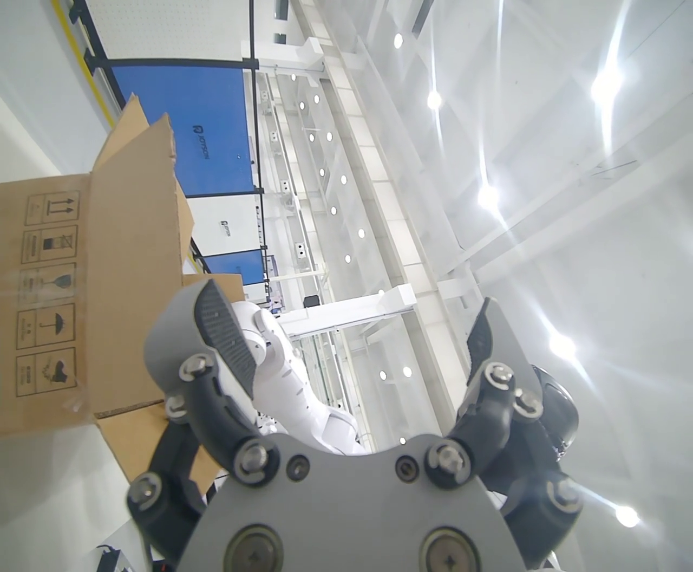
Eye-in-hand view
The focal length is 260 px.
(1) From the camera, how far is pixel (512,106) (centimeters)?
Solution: 360.2 centimeters.
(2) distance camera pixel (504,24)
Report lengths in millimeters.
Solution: 3333 millimeters.
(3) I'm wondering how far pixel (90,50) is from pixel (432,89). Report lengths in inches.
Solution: 187.5 inches.
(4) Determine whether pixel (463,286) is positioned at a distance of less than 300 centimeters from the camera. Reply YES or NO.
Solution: NO.
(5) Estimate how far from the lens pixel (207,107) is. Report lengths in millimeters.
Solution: 2074 millimeters.
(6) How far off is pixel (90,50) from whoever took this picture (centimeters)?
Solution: 154.7 centimeters.
